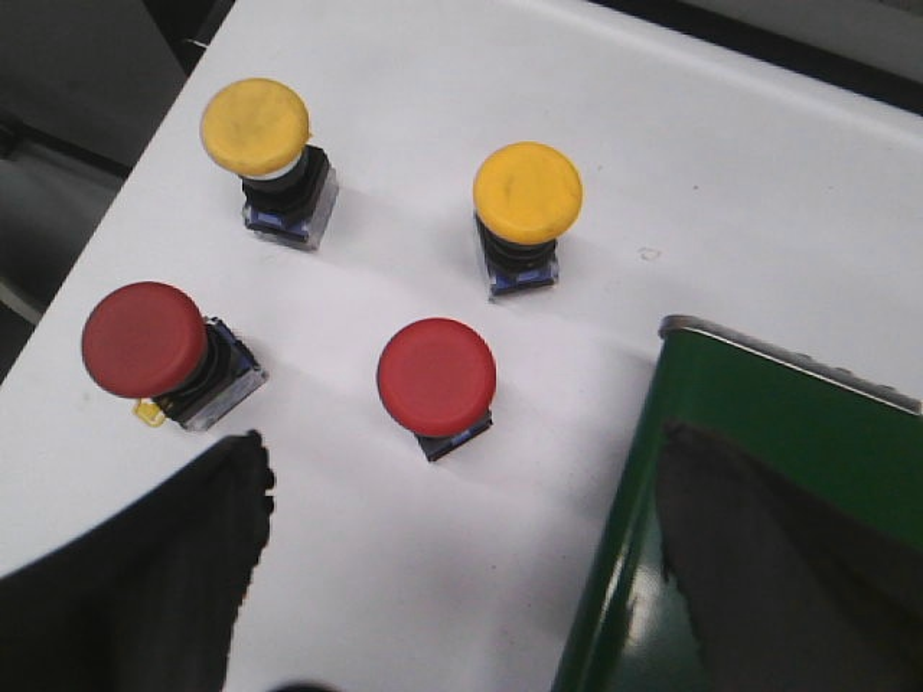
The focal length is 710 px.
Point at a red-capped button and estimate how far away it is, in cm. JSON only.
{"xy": [146, 346], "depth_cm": 22.5}
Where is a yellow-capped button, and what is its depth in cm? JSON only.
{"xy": [254, 121], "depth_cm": 24.8}
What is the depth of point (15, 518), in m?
0.279
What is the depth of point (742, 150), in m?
0.333
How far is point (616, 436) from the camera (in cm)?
29.3
